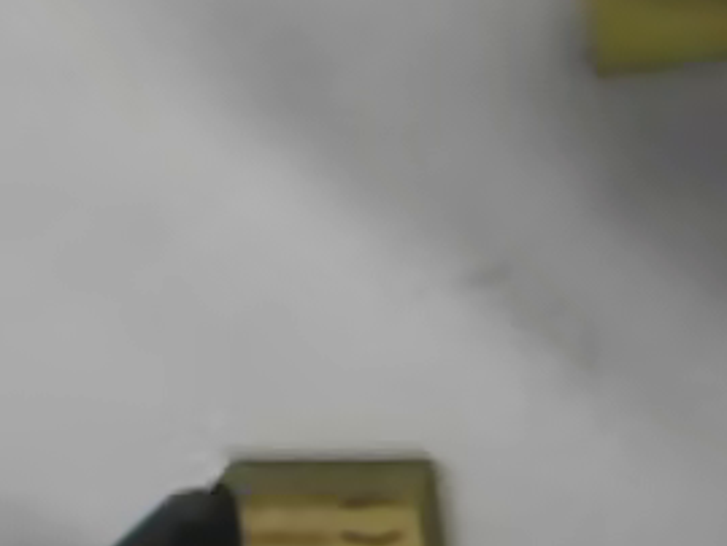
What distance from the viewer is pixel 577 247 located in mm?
185

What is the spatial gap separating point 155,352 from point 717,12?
0.325ft

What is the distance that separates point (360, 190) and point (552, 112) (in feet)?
0.097

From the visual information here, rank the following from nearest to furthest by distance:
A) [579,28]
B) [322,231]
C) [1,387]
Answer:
[579,28] → [322,231] → [1,387]

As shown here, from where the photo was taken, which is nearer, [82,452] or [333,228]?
[333,228]

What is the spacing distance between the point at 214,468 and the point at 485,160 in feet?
0.223

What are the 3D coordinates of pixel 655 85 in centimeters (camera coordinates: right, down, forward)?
(3.9, -2.5, 17.3)

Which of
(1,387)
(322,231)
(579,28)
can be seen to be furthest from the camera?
(1,387)

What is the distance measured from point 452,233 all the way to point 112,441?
0.066 meters

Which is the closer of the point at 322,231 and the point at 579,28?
the point at 579,28

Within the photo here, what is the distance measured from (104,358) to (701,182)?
9.4 cm

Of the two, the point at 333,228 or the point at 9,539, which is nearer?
the point at 333,228

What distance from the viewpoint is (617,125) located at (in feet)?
0.578

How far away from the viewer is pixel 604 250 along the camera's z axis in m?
0.184

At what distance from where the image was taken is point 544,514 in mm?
204

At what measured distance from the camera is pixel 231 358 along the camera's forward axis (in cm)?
20.4

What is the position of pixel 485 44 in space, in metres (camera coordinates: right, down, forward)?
(0.016, -0.030, 0.175)

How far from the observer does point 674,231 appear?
18.0 cm

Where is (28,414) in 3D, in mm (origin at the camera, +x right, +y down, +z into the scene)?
(-52, 22, 215)

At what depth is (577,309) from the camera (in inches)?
7.42

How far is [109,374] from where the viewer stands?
0.209m

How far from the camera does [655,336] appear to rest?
18.8 centimetres

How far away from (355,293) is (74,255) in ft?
0.138
